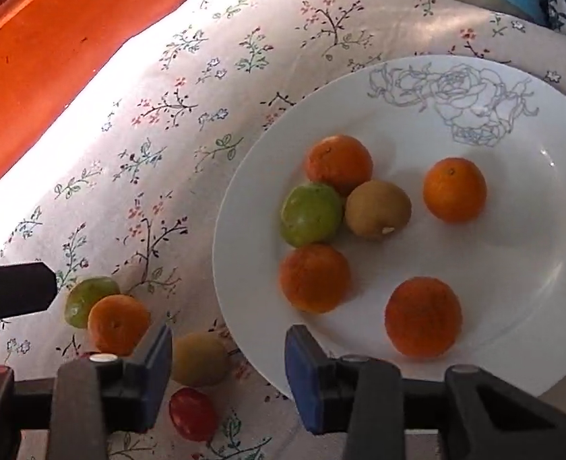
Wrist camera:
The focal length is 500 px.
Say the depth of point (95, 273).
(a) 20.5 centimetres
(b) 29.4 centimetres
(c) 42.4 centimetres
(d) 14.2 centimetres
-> b
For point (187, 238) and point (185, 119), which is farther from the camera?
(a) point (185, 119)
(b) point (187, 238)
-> a
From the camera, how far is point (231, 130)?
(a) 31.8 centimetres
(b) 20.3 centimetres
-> a
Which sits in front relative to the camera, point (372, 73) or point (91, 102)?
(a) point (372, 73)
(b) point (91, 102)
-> a
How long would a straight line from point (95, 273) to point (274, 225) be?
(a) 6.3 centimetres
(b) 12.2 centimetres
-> b
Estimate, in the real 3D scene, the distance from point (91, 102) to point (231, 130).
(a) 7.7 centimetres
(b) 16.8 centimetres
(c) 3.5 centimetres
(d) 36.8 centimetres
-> b
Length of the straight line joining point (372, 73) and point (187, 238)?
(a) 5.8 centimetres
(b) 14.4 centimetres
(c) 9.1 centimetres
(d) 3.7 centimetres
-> b
